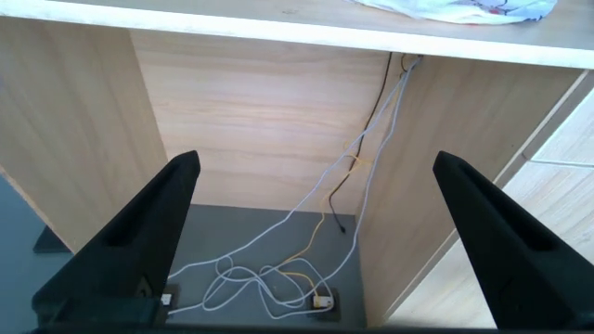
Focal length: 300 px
| camera proximity the surface at (516,136) vs the surface at (293,196) | The surface at (516,136). |
| the surface at (473,19) range from camera | 28.3 cm. |
| which farther the surface at (375,93) or the surface at (92,144) | The surface at (375,93). |
| the surface at (238,84) distance from lens | 92.3 cm. |
| real distance the surface at (293,196) to the surface at (375,93) | 53.6 cm. |
| the surface at (76,98) z distance from camera | 65.9 cm. |
